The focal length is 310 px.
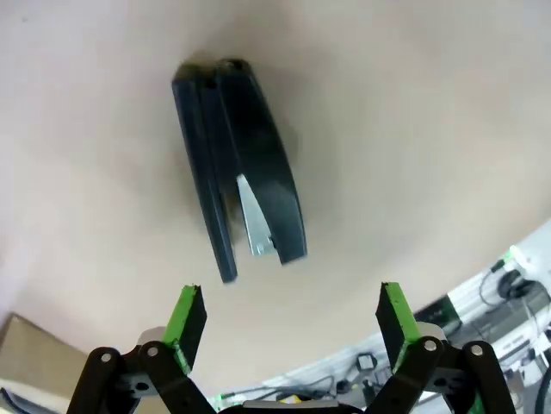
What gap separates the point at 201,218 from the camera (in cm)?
19.0

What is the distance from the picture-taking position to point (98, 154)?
15.4 cm

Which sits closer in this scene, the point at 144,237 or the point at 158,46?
the point at 158,46

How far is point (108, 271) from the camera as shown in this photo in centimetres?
21.0

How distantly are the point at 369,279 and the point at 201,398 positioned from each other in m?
0.200

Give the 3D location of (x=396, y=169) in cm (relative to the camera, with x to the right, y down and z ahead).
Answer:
(7.5, -2.9, 18.4)

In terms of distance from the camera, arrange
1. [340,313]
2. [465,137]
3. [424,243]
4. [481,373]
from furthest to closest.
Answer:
[340,313] > [424,243] > [465,137] > [481,373]

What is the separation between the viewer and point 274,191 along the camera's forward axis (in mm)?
150

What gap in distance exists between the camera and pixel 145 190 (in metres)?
0.172

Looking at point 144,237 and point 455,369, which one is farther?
point 144,237

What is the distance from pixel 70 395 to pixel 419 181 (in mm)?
380

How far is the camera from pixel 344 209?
0.650ft

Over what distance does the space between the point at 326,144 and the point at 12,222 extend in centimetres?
22.4

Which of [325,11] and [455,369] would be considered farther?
[325,11]

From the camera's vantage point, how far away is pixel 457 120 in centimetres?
16.4

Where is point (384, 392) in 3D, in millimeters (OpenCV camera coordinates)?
(30, 49, 73)

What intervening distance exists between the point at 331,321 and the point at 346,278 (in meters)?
0.064

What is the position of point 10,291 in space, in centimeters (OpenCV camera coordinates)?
(-25.3, 7.2, 21.6)

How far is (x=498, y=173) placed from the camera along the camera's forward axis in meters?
0.194

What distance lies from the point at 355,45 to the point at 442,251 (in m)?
0.186

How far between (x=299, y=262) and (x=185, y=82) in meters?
0.153

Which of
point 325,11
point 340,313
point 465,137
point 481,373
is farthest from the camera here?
point 340,313

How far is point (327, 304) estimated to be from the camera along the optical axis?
263mm
